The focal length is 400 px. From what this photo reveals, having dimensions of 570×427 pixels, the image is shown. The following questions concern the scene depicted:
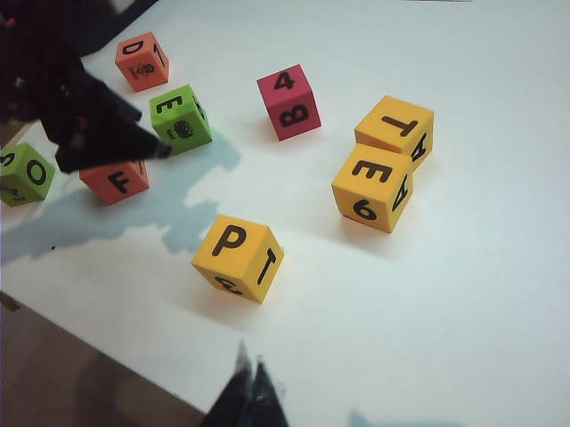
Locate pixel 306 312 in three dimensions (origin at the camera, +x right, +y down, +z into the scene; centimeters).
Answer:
(1.4, 8.3, 33.3)

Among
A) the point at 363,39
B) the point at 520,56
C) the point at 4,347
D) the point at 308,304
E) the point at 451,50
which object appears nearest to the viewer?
the point at 308,304

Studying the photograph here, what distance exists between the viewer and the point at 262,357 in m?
0.32

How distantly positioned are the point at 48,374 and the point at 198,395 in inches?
44.83

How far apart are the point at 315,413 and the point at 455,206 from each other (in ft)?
0.67

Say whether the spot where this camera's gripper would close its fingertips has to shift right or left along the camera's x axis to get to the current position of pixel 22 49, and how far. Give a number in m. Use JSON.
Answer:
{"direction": "left", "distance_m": 0.155}

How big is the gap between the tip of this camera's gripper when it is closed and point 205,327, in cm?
26.7

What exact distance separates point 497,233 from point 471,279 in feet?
0.16

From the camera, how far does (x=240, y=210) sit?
411mm

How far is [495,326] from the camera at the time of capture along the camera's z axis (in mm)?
292

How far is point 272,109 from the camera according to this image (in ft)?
1.37

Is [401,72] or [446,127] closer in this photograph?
[446,127]

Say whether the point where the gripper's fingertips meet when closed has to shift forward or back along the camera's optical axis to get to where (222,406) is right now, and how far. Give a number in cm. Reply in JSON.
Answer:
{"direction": "back", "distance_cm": 1.7}

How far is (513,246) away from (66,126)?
332 millimetres

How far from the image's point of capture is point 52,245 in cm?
44.9

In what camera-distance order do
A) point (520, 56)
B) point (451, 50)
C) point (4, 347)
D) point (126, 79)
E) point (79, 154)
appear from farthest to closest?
point (4, 347) > point (126, 79) > point (451, 50) > point (520, 56) > point (79, 154)

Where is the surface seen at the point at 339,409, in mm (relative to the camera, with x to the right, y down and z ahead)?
(35, 139, 287)

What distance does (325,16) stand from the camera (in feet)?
1.88

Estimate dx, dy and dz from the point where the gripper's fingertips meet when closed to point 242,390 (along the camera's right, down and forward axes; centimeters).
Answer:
(-0.1, 0.0, -1.1)

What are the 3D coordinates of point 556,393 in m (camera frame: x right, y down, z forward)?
(0.171, 0.117, 0.260)

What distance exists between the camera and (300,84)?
1.381 feet

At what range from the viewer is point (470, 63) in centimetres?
44.9

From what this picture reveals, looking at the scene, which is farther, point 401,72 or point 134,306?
point 401,72

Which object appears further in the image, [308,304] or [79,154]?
[308,304]

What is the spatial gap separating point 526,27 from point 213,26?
43.4cm

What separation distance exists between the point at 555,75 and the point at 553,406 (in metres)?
0.32

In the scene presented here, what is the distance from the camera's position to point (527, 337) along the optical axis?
0.928 feet
